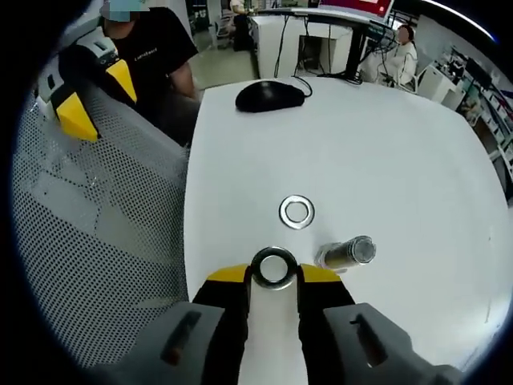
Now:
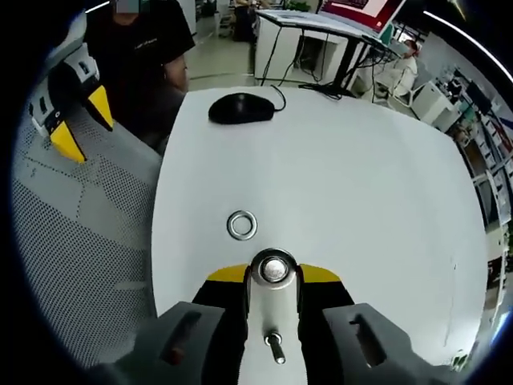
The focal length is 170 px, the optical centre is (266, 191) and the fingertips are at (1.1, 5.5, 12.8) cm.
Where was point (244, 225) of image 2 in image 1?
[300, 211]
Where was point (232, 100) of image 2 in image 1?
[259, 87]
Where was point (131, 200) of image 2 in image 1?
[155, 202]
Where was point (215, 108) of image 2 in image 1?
[242, 97]
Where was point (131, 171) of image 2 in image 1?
[154, 167]
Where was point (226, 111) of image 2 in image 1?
[254, 99]
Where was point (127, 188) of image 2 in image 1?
[149, 186]
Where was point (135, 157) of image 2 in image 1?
[159, 150]
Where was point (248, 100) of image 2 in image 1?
[275, 87]
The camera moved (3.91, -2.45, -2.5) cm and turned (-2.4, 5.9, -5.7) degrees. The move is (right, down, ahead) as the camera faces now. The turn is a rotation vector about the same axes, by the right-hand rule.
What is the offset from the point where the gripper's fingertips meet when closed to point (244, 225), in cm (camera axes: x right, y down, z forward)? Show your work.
Same point in image 1: (300, 211)
Lens distortion: small
Without the rotation = (300, 211) rotated by (2.4, -5.9, 5.7) degrees = (280, 206)
Shift in x = 280 - 244 = 36 px
Pixels from centre = 280 - 266 = 14 px
Depth = (focal length · move right - pixels from centre · move ahead) / shift = (170 · 3.91 - 14 · (-2.5)) / 36 = (664.7 - (-35)) / 36 = 699.7 / 36 = 19.4 cm
Right of the camera = (x - centre x) · depth / focal length = (244 - 266) · 19.4 / 170 = -2.5 cm
Down from the camera = (y - centre y) · depth / focal length = (225 - 191) · 19.4 / 170 = 3.9 cm
Offset = (right, down, depth) - fingertips = (-2.5, 3.9, 19.4) - (1.1, 5.5, 12.8) = (-3.6, -1.6, 6.6) cm
Between the fingers? no
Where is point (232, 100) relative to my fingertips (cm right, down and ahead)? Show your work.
Same point in image 1: (259, 87)
Lens distortion: too large to triangulate
Depth ≈ 25.0 cm
Right of the camera ≈ -5.6 cm
Down from the camera ≈ -15.1 cm
Offset = (right, down, depth) - fingertips = (-5.6, -15.1, 25.0) - (1.1, 5.5, 12.8) = (-6.7, -20.6, 12.2) cm
Between the fingers? no
